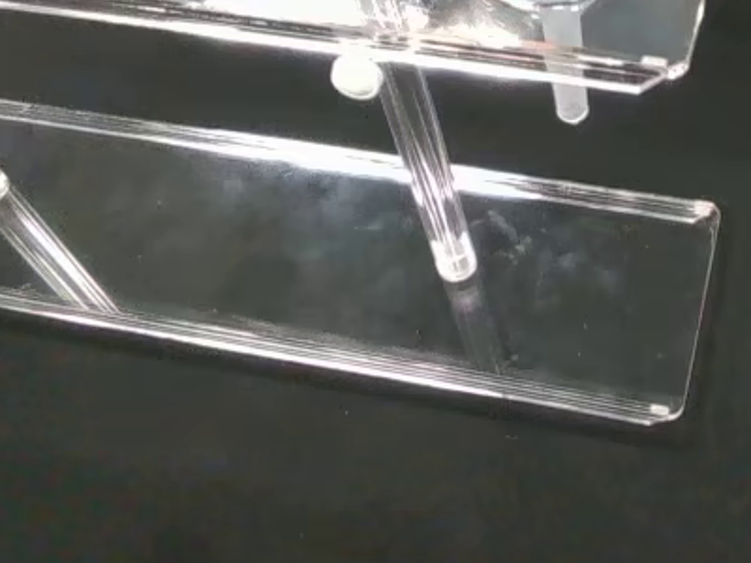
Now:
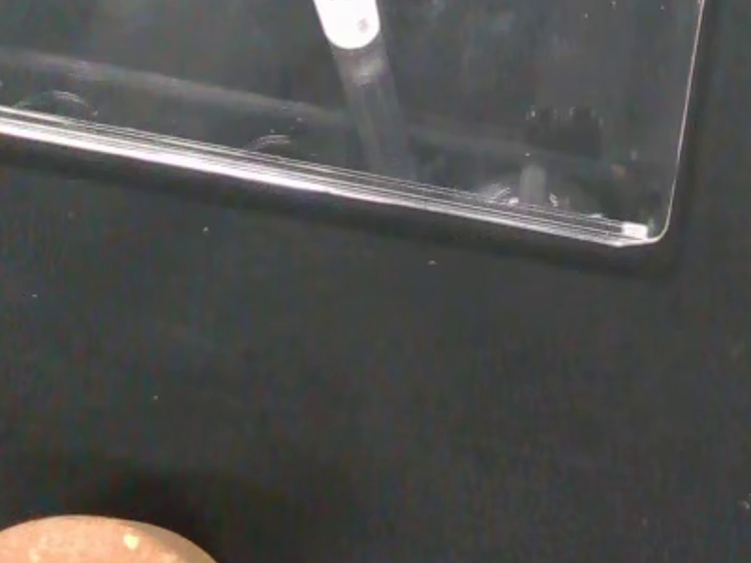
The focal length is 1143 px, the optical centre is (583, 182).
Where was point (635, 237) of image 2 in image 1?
[659, 415]
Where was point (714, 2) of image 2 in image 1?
[724, 245]
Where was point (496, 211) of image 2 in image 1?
[557, 398]
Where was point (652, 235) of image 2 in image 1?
[672, 413]
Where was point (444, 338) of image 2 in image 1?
[514, 492]
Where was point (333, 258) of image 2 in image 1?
[436, 432]
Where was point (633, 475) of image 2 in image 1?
out of view
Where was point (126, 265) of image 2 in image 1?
[291, 437]
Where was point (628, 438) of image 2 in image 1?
out of view
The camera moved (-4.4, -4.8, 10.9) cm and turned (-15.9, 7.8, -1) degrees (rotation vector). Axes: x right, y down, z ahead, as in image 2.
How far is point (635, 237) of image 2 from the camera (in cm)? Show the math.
Same point in image 1: (659, 415)
Lens distortion: small
Corrected for the turn = (659, 415) rotated by (15.9, -7.8, 1) degrees = (501, 94)
Parallax in y = 94 - 237 = -143 px
Pixels from centre = 94 - 182 = -88 px
Depth = (focal length * move down - pixels from centre * move ahead) / parallax = (1143 * (-4.8) - (-88) * 10.9) / (-143) = (-5486.4 - (-959.2)) / (-143) = -4527.2 / (-143) = 31.7 cm
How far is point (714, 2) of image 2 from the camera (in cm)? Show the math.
Same point in image 1: (724, 245)
Lens distortion: small
Corrected for the turn = (724, 245) rotated by (15.9, -7.8, 1) degrees = (570, -75)
Parallax in x = 570 - 714 = -144 px
Pixels from centre = 570 - 583 = -13 px
Depth = (focal length * move right - pixels from centre * move ahead) / parallax = (1143 * (-4.4) - (-13) * 10.9) / (-144) = (-5029.2 - (-141.7)) / (-144) = -4887.5 / (-144) = 33.9 cm
